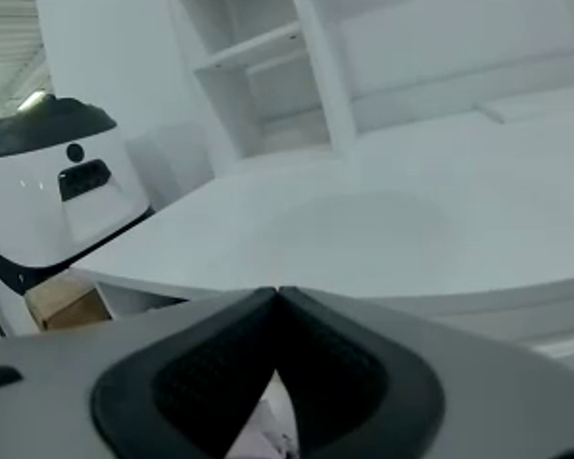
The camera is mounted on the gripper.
(1) Distance of the surface at [85, 62] from the lens? Round it.
Solution: 0.91 m
(2) Tell me whether the desk at [517, 181] is closer to the camera than the surface at [344, 41]. Return a boolean.
Solution: true
(3) If I'm looking through this camera, how far away is the surface at [210, 37]? Round it.
Solution: 0.55 m
(4) Which one is farther, camera-wise: the surface at [198, 202] or the surface at [452, 95]?
Solution: the surface at [452, 95]
(5) the depth at the surface at [484, 246]? Round it.
Solution: 0.19 m
(6) Estimate the distance between the camera and the surface at [285, 198]. Round it.
Solution: 0.39 m
